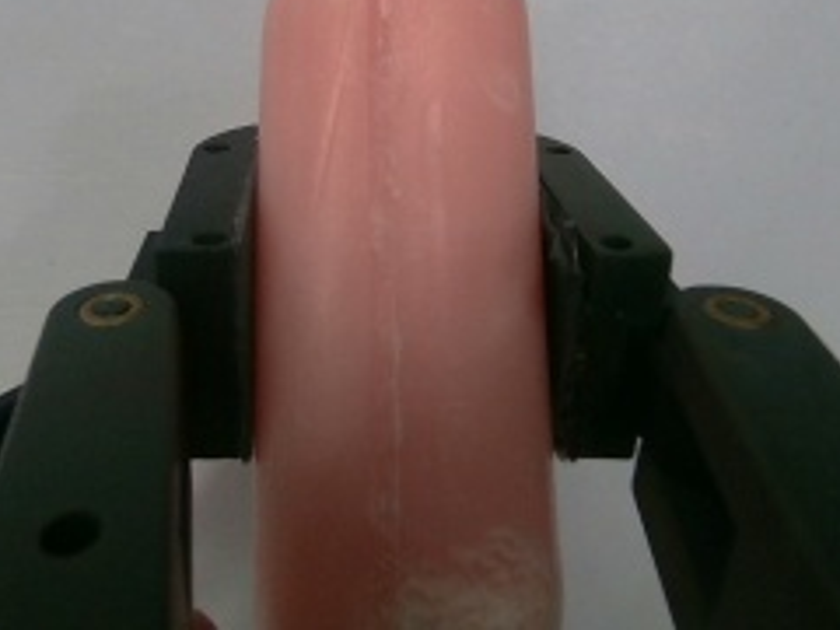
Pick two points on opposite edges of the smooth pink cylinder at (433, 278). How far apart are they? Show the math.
Physical size ≈ 3.0 cm
Edge pixels: (258, 282), (542, 276)
Apparent size = sqrt((542 - 258)^2 + (282 - 276)^2) = 284 px
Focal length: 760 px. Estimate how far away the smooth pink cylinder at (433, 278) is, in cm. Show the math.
Depth = focal length * physical size / apparent size = 760 * 3.0 / 284 = 8.0 cm
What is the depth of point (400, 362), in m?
0.075
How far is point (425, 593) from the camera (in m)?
0.071
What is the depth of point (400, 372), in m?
0.075
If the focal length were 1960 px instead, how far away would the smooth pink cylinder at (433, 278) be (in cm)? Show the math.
Depth = focal length * physical size / apparent size = 1960 * 3.0 / 284 = 20.7 cm
